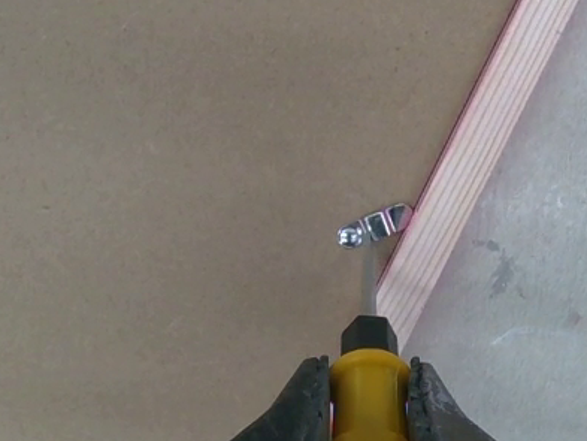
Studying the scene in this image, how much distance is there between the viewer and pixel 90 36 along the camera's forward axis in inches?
7.86

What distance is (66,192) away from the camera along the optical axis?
0.668 ft

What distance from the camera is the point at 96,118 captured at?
20.1 centimetres

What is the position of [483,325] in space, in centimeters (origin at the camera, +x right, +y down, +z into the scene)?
(6.2, 3.4, 20.3)

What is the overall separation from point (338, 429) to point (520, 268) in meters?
0.11

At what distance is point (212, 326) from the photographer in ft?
0.66

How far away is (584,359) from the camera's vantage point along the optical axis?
0.20 meters

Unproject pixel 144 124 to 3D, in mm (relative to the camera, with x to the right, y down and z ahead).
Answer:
(-43, -28, 200)

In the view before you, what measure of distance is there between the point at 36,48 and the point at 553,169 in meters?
0.16

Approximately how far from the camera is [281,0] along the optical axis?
0.650ft

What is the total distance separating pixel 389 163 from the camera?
199 mm

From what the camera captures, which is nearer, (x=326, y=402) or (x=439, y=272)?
(x=326, y=402)

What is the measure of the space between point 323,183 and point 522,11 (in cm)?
7.8

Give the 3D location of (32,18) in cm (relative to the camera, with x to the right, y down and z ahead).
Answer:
(-7.4, -5.7, 20.1)

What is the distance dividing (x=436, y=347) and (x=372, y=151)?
0.217 feet

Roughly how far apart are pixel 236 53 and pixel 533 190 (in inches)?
3.93

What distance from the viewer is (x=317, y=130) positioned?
0.20 meters

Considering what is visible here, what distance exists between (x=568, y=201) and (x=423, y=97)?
0.185ft

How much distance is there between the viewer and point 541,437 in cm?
20.4

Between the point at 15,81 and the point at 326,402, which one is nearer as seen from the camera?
the point at 326,402
